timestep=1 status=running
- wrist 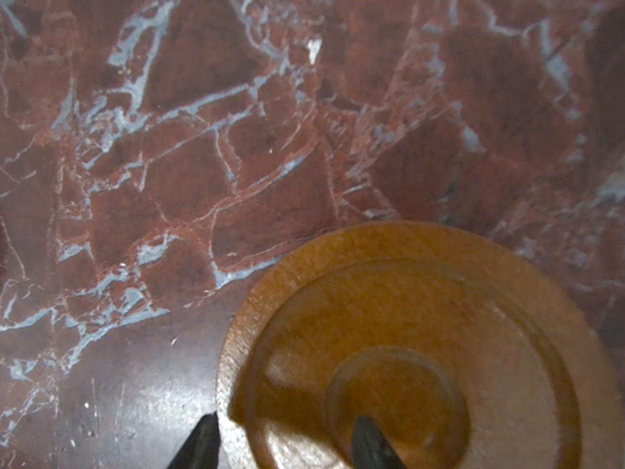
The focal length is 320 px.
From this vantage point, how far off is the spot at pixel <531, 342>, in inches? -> 3.5 inches
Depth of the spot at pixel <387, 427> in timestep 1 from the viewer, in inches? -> 3.9 inches
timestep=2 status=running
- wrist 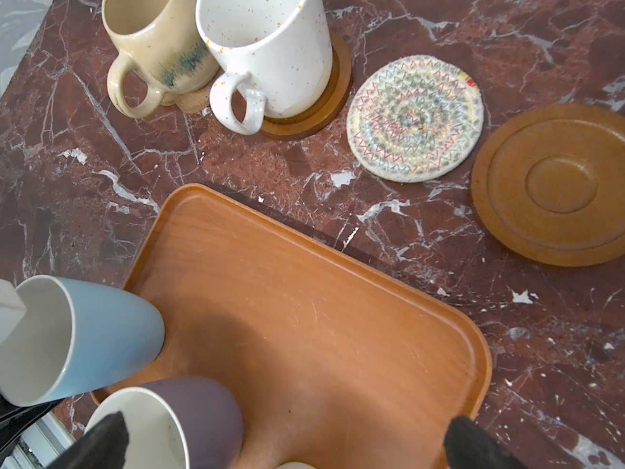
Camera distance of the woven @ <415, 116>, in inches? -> 11.0 inches
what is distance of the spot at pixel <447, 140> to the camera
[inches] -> 10.6 inches
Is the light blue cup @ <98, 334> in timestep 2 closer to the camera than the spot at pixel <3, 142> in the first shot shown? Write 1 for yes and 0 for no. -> 0
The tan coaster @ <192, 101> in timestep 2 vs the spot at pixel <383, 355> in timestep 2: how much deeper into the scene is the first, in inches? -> 3.8 inches
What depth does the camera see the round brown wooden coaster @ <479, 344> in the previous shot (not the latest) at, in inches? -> 3.6 inches
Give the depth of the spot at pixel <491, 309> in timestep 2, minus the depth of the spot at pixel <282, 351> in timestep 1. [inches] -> 5.6 inches
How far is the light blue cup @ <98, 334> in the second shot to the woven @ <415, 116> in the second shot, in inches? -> 11.5 inches
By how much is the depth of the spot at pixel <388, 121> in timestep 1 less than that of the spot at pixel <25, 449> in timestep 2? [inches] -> 8.2 inches
